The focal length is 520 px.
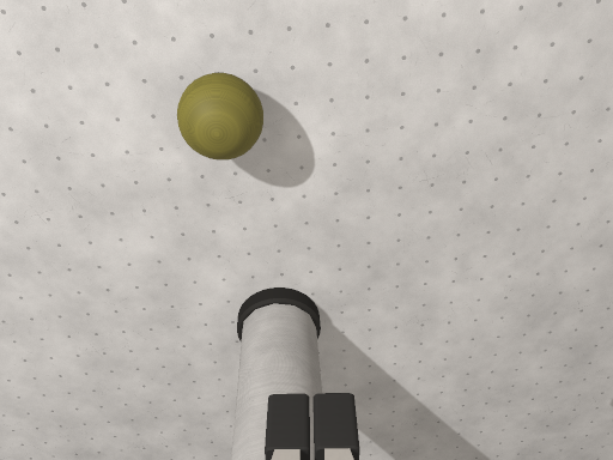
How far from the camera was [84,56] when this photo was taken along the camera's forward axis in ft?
1.34

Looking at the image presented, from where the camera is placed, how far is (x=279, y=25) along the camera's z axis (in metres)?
0.40

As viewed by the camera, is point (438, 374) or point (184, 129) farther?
point (438, 374)

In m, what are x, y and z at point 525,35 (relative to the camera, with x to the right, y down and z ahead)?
(0.175, -0.156, 0.415)

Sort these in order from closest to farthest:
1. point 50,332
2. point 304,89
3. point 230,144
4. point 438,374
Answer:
point 230,144
point 304,89
point 50,332
point 438,374

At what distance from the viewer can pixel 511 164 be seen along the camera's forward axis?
0.48 meters

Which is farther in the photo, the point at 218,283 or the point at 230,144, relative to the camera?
the point at 218,283

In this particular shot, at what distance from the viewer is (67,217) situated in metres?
0.49

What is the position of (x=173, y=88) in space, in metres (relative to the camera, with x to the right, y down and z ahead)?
(-0.109, -0.116, 0.424)

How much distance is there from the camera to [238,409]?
44.2cm

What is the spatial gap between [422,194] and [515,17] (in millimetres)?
167

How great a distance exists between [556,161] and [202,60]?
328mm

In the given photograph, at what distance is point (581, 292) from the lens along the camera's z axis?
57.2 cm

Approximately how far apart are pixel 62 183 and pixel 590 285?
21.63 inches

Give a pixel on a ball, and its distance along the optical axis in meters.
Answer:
(220, 116), 0.373 meters

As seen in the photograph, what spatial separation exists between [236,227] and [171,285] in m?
0.10

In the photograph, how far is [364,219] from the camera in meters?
0.51

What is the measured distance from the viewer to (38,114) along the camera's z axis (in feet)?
1.41
